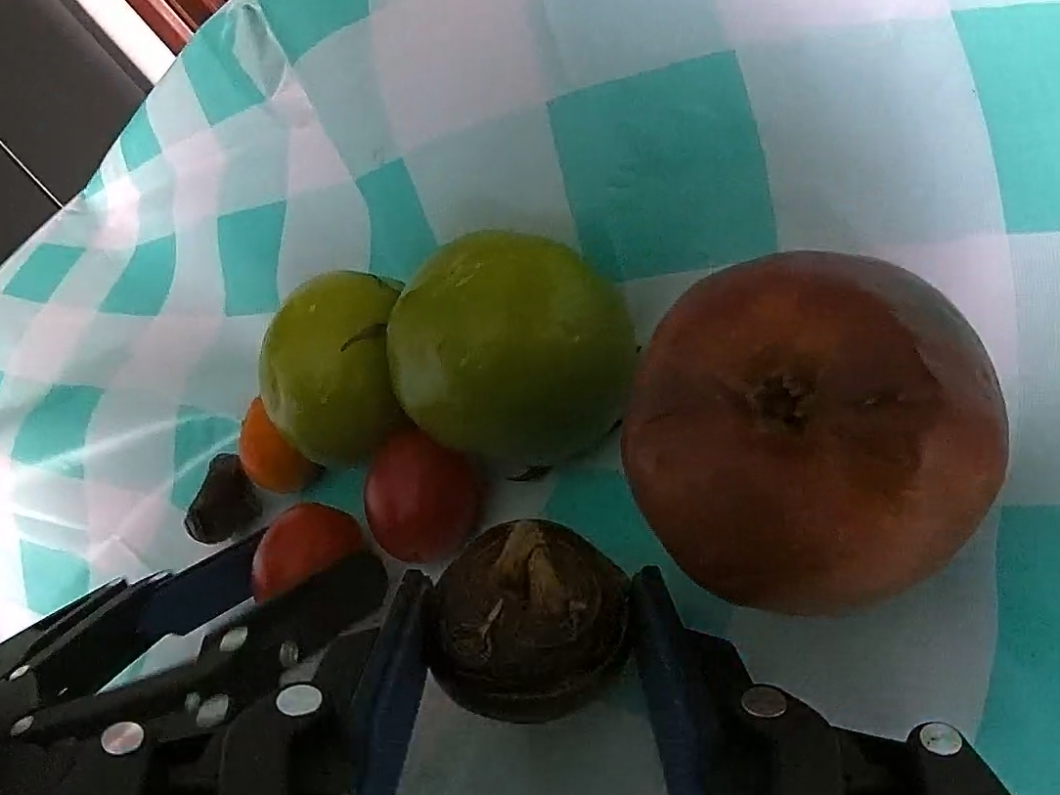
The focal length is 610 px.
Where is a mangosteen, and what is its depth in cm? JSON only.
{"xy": [530, 623], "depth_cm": 10.2}
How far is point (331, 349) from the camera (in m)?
0.16
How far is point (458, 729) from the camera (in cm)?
13.2
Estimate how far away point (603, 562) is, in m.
0.11
